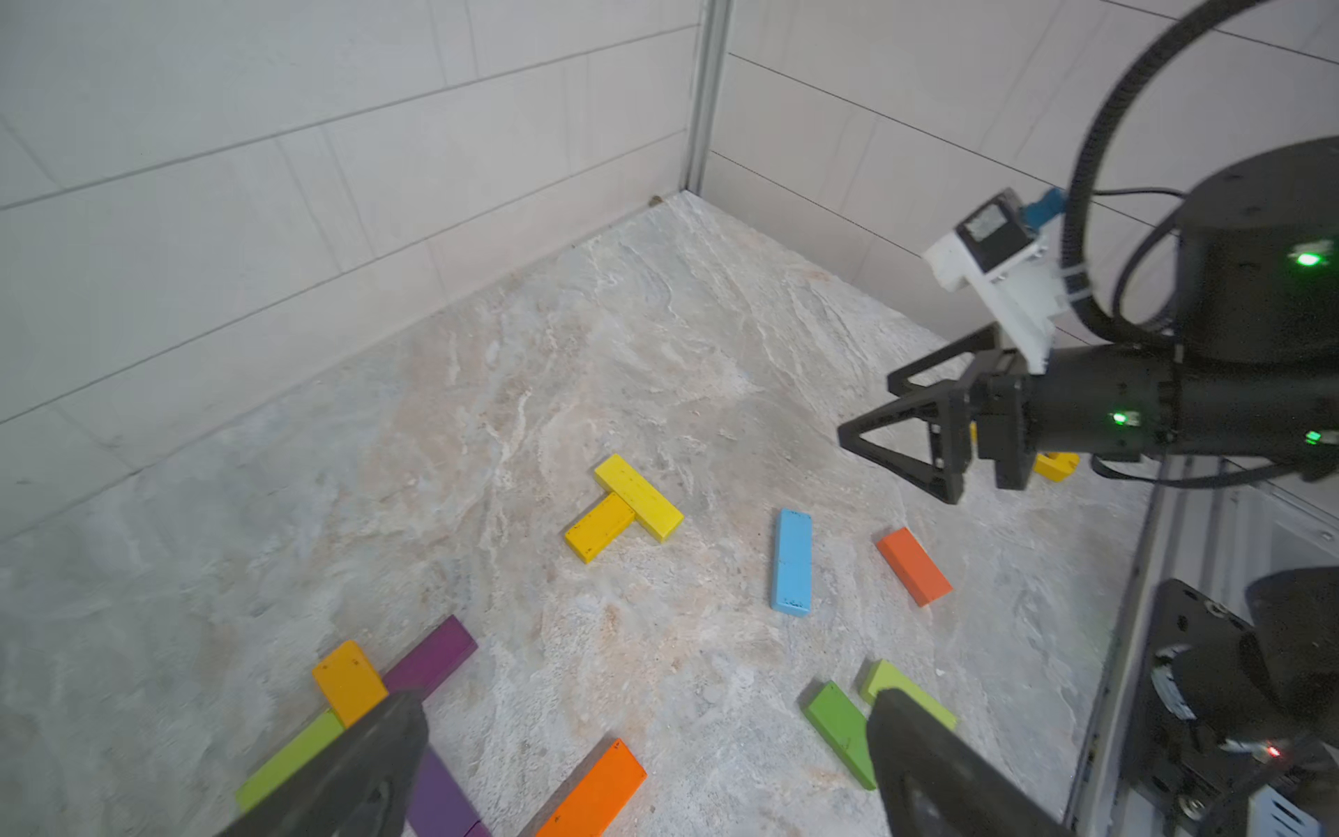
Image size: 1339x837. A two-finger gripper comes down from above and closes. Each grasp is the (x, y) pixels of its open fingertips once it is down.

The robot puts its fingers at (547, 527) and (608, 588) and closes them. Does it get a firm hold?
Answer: No

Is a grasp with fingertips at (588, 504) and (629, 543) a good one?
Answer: Yes

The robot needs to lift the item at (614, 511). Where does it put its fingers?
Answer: [[592, 497], [681, 547]]

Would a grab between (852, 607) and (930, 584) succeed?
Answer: No

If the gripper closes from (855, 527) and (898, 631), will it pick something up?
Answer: No

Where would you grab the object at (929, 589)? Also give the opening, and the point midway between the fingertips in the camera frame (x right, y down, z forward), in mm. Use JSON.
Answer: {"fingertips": [[880, 525], [945, 614]], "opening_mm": 82, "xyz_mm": [228, 105, 410]}

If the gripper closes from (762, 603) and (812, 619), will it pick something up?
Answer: Yes

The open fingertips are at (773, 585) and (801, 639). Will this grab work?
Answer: No

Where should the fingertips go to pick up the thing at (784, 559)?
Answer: [[760, 555], [817, 569]]

